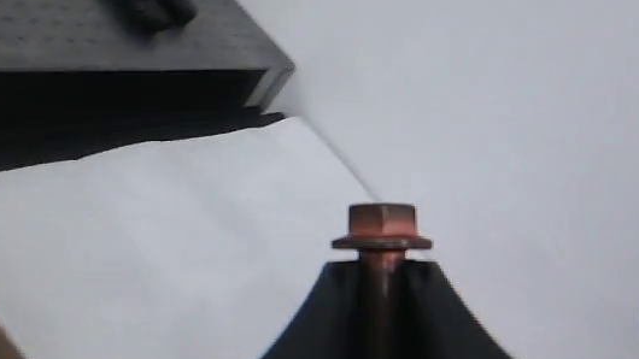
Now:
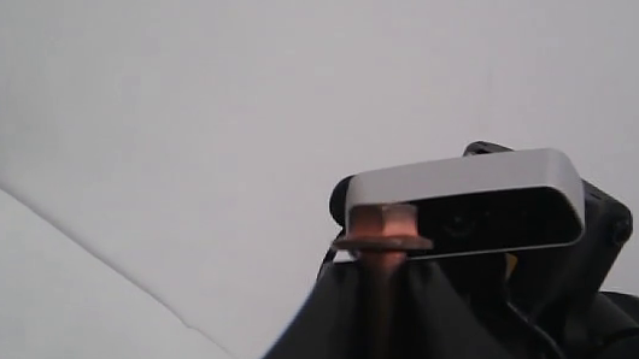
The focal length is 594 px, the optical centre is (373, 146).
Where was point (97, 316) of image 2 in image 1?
hidden
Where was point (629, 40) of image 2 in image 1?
out of view
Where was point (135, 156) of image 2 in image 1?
[422, 114]
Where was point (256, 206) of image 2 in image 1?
[528, 180]
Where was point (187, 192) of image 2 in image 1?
[463, 155]
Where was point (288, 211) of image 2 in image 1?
[562, 191]
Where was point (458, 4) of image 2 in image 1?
out of view
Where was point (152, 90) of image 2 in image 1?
[446, 55]
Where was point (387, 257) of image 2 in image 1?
moved
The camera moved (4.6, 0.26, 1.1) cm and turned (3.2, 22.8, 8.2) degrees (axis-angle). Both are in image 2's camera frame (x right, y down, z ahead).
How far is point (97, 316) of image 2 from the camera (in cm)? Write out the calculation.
Match in image 1: hidden, so can't triangulate
Depth by eye ~ 68.3 cm
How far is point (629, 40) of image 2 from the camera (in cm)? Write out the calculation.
Match in image 1: out of view, so can't triangulate
Depth by eye ~ 69.0 cm
